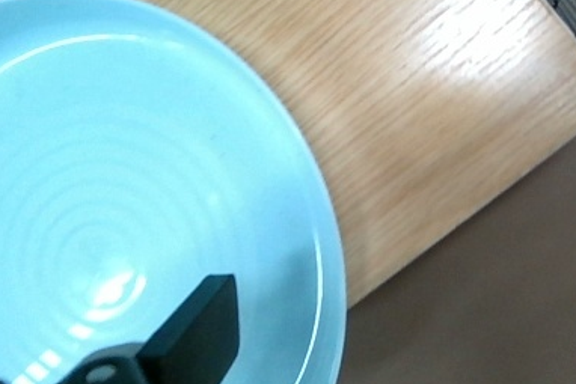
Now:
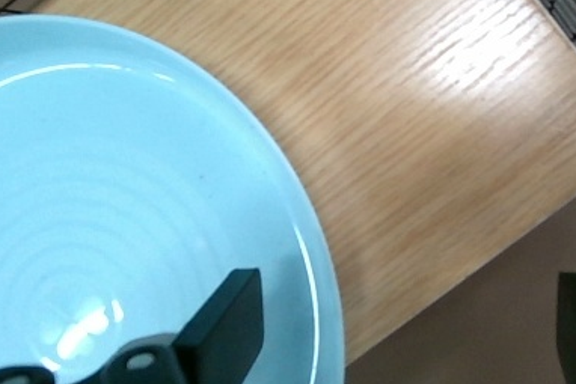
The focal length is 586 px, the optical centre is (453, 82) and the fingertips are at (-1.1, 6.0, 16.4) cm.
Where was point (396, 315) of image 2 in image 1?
[394, 260]
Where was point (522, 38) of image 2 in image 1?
[506, 4]
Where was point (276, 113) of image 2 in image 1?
[281, 77]
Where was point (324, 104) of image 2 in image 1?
[325, 69]
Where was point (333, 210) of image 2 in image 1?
[335, 165]
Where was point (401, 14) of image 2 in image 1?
out of view
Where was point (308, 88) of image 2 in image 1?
[309, 54]
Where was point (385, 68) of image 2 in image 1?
[380, 35]
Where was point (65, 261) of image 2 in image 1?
[91, 216]
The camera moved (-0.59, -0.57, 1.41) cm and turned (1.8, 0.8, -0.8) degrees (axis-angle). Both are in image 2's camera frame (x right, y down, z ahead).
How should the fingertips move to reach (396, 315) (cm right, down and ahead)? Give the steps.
Match in image 1: (394, 260)
Lens distortion: small
With the camera's turn undone = (394, 260) rotated by (-1.8, -0.8, 0.8) degrees = (382, 280)
Disparity in y = 280 - 315 = -35 px
Pixels from centre = 280 - 82 = 198 px
Depth = (focal length * move down - pixels from centre * move ahead) / disparity = (586 * (-0.57) - 198 * 1.41) / (-35) = (-334.02 - 279.18) / (-35) = -613.2 / (-35) = 17.5 cm
Right of the camera = (x - centre x) * depth / focal length = (396 - 453) * 17.5 / 586 = -1.7 cm
Down from the camera = (y - centre y) * depth / focal length = (315 - 82) * 17.5 / 586 = 7.0 cm
Offset = (right, down, depth) - fingertips = (-1.7, 7.0, 17.5) - (-1.1, 6.0, 16.4) = (-0.6, 1.0, 1.1) cm
Between the fingers? maybe
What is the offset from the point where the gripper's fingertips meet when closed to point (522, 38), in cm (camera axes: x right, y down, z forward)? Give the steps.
Match in image 1: (506, 4)
Lens distortion: small
With the camera's turn undone = (506, 4) rotated by (-1.8, -0.8, 0.8) degrees = (499, 23)
Disparity in x = 499 - 522 = -23 px
Pixels from centre = 499 - 453 = 46 px
Depth = (focal length * move right - pixels from centre * move ahead) / disparity = (586 * (-0.59) - 46 * 1.41) / (-23) = (-345.74 - 64.86) / (-23) = -410.6 / (-23) = 17.9 cm
Right of the camera = (x - centre x) * depth / focal length = (522 - 453) * 17.9 / 586 = 2.1 cm
Down from the camera = (y - centre y) * depth / focal length = (38 - 82) * 17.9 / 586 = -1.3 cm
Offset = (right, down, depth) - fingertips = (2.1, -1.3, 17.9) - (-1.1, 6.0, 16.4) = (3.2, -7.3, 1.5) cm
Between the fingers? no
